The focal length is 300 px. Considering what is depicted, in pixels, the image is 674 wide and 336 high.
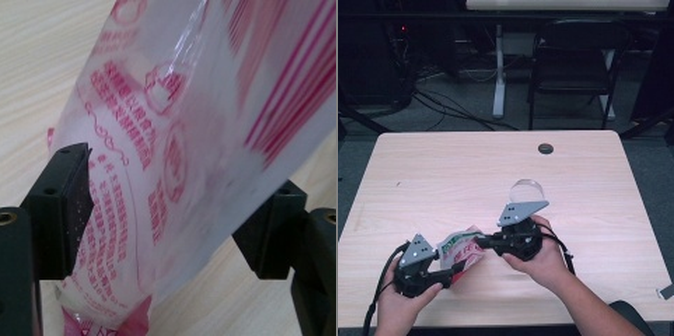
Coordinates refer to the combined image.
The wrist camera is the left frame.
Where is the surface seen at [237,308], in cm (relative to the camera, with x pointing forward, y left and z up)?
(17.6, -3.9, -7.9)

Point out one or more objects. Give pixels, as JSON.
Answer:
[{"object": "bag", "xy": [174, 140]}]

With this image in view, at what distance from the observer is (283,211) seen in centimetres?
8.6

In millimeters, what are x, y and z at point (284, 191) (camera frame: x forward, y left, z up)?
(86, -31, -6)

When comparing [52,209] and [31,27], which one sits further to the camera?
[31,27]

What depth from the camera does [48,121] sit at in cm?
22.6

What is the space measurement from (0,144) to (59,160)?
14.2 cm

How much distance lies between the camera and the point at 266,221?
8.7 centimetres

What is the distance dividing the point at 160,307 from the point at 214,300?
32 mm

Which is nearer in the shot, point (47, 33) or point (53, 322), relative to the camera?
point (53, 322)

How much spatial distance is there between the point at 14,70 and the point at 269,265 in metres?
0.255

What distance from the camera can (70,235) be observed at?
0.080m

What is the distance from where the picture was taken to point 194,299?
0.570 feet

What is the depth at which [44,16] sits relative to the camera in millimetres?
308

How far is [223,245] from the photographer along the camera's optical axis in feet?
0.646

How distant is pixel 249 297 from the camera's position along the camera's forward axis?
18.1 centimetres

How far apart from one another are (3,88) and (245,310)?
23.9 centimetres

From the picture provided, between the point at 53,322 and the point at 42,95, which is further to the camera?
the point at 42,95
